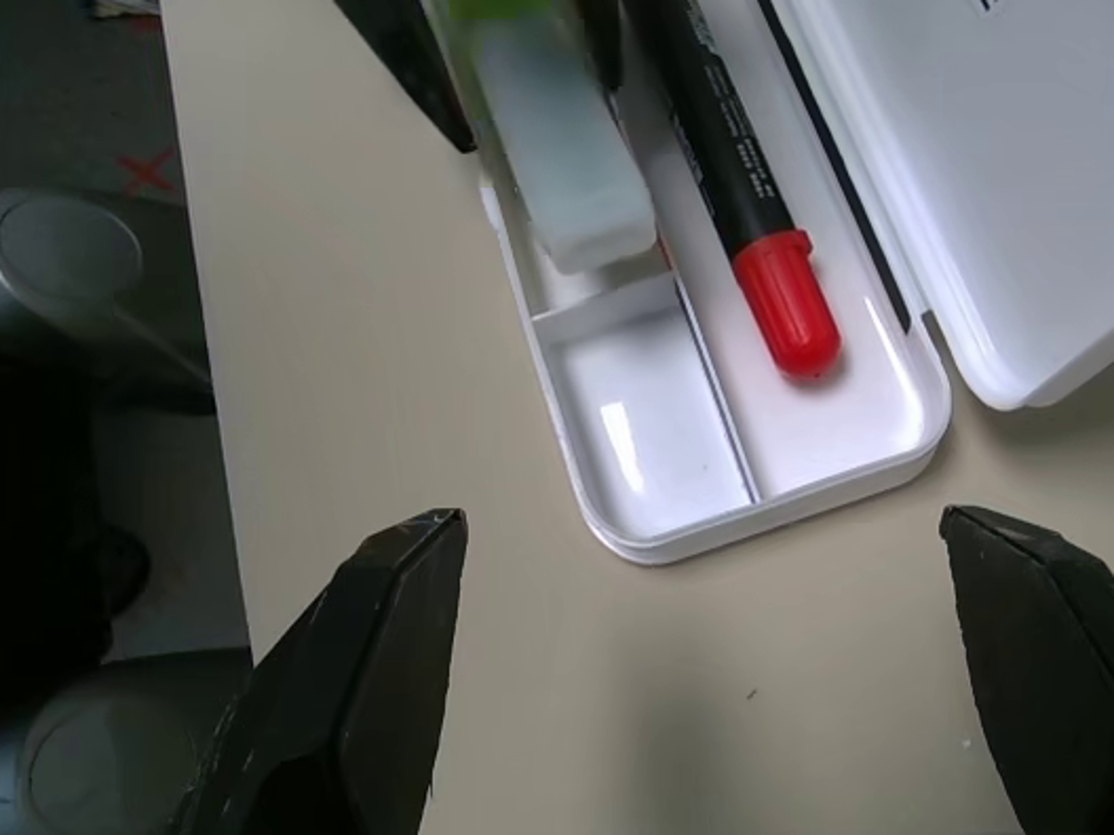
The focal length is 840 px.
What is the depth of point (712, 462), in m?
0.195
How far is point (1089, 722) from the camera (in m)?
0.084
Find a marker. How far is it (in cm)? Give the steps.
Position in the image: (766, 247)
Opposite edges: (702, 189), (766, 163)
Span in pixels = sqrt((766 - 702)**2 + (189 - 163)**2) = 69 px
Physical span ~ 1.6 cm
Distance from the camera = focal length * physical span / span in pixels = 840 * 1.6 / 69 = 19.5 cm
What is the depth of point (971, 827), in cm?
17.0
